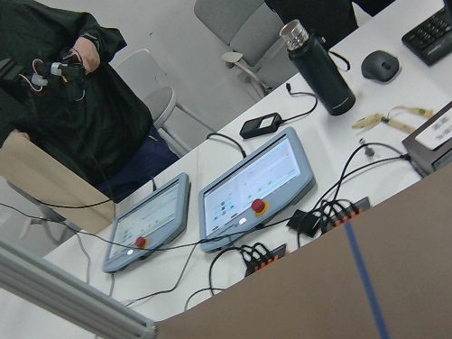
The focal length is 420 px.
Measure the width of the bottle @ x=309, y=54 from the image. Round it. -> 7 centimetres
